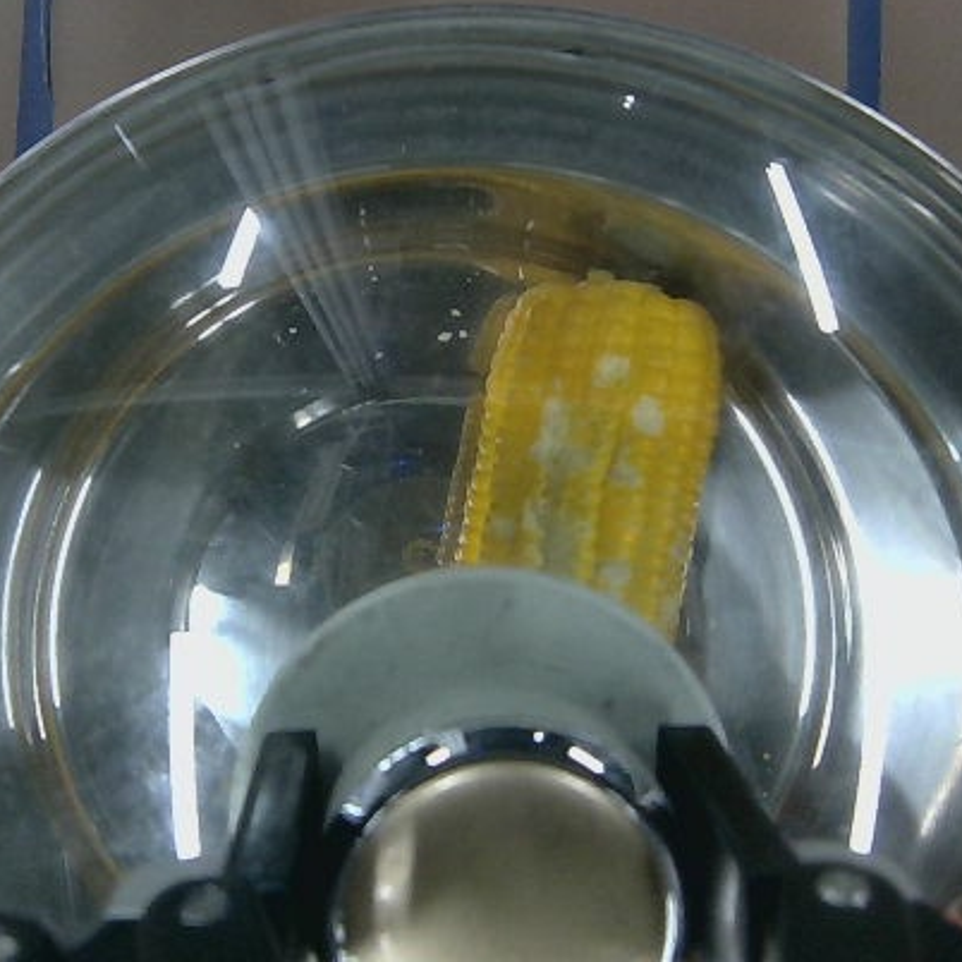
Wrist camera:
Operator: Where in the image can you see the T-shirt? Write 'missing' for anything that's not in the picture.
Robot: missing
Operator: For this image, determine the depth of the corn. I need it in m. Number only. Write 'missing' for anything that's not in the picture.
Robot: 0.224
